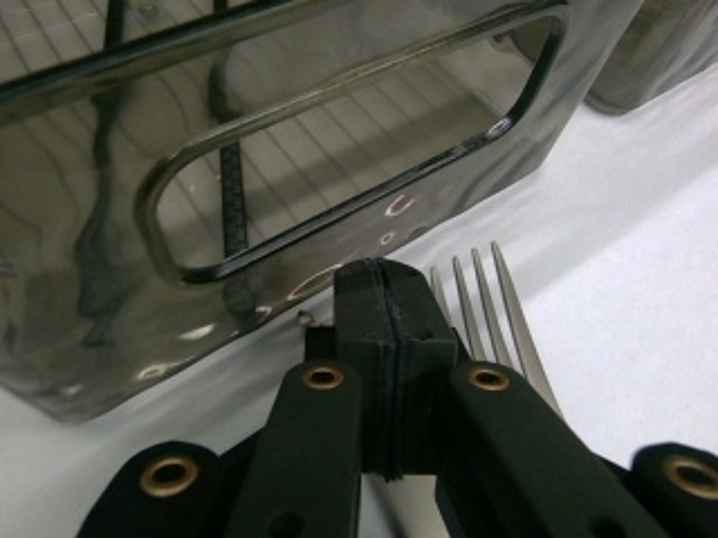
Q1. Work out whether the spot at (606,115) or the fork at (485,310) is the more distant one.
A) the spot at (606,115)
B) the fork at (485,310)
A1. A)

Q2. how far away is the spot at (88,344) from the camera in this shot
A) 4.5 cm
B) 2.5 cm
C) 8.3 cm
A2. C)

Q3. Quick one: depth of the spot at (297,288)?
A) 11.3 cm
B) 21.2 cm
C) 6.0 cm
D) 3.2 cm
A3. A)

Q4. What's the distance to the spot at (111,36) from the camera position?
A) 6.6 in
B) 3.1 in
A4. A)

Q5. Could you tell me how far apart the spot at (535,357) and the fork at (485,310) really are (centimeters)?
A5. 1.7 cm

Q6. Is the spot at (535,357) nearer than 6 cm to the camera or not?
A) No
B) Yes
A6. A)

